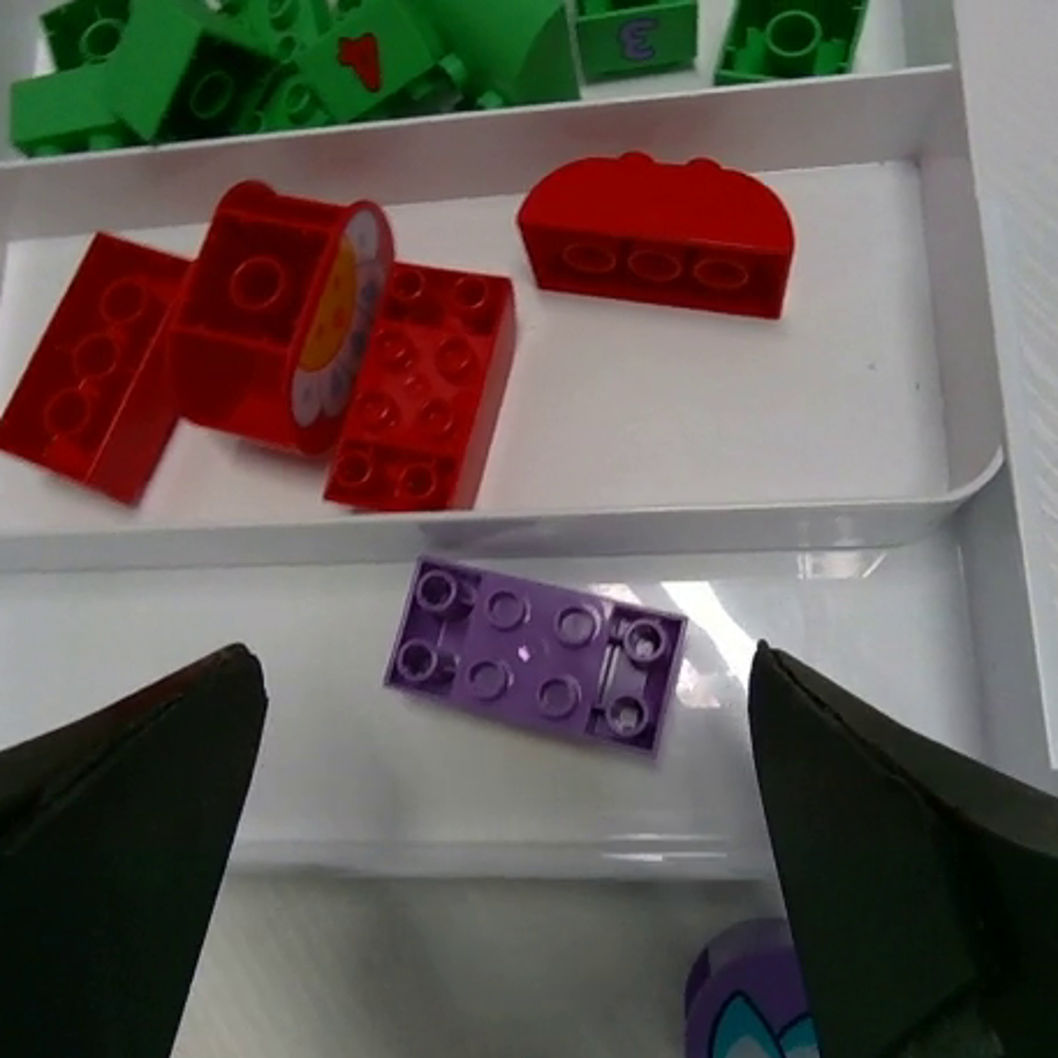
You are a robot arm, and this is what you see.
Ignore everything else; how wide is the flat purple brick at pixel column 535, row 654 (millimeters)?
Roughly 32 millimeters
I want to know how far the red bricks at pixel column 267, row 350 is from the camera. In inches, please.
Roughly 7.8 inches
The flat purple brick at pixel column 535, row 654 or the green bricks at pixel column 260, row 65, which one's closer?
The flat purple brick
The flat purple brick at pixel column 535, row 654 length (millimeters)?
Roughly 63 millimeters
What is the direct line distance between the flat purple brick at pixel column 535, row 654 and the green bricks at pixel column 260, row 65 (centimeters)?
Roughly 17.4 centimeters
